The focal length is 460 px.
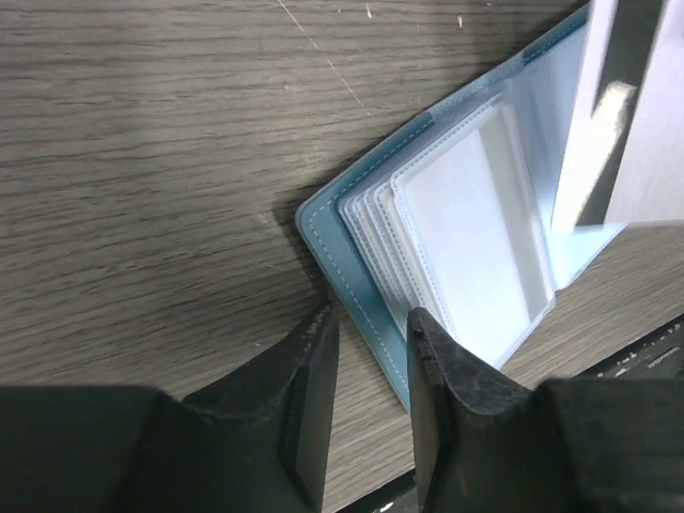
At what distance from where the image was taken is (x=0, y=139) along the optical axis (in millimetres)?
100

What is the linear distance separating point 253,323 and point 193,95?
2.55 inches

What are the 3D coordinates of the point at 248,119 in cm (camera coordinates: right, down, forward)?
(-2.4, -3.6, 12.3)

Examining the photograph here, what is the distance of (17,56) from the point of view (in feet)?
0.322

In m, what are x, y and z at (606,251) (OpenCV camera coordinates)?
(0.134, -0.002, 0.224)

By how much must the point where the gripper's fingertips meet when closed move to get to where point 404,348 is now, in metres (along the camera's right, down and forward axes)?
(0.013, 0.014, 0.012)

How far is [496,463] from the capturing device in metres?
0.048

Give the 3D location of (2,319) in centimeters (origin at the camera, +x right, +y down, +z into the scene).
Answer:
(-7.6, 1.4, 10.9)

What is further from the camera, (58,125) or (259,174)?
(259,174)

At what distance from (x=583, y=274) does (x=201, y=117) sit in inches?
7.41

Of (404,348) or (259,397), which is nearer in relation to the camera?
(259,397)

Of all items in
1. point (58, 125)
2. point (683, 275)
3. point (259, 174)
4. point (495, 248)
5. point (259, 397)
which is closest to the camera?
point (259, 397)

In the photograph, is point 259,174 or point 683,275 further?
point 683,275

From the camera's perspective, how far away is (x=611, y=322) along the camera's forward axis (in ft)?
0.805

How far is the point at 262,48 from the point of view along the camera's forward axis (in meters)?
0.120

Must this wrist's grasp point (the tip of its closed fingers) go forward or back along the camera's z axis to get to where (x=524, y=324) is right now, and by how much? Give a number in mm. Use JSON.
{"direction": "forward", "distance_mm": 25}

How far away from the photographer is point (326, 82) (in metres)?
0.130

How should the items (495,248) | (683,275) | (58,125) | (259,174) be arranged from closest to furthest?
(58,125) < (259,174) < (495,248) < (683,275)

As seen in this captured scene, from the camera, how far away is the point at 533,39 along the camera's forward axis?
0.162m

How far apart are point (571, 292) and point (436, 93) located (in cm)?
12.8

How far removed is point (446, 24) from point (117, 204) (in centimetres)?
11.0

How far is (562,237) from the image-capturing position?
18.0 centimetres

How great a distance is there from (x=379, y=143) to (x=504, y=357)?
9.4cm

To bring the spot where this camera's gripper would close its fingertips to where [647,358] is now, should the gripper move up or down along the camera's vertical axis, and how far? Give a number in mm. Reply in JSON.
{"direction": "down", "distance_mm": 47}

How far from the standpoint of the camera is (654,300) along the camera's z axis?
0.265m

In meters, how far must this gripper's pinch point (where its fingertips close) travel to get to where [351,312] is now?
0.006
